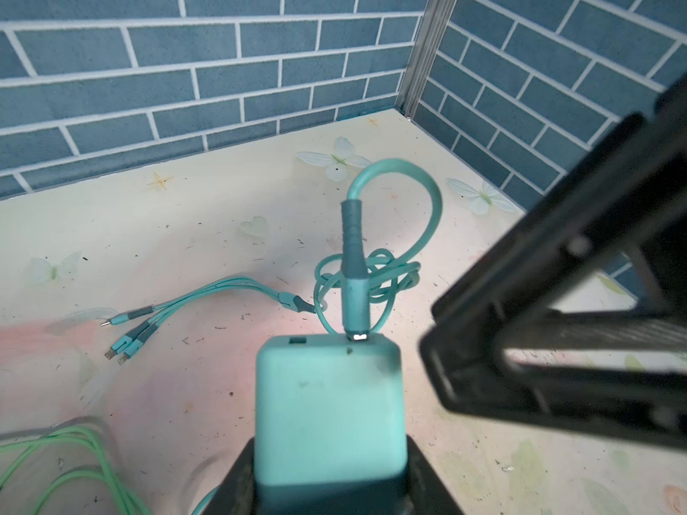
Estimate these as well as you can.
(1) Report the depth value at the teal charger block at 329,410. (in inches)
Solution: 2.8 inches.
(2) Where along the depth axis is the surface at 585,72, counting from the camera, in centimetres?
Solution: 43.5 centimetres.
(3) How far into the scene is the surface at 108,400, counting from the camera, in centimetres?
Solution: 21.0 centimetres.
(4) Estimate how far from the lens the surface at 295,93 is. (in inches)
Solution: 19.0 inches.
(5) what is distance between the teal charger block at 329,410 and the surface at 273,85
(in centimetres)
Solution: 48.1 centimetres.
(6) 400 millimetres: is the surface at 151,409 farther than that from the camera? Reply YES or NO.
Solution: NO.
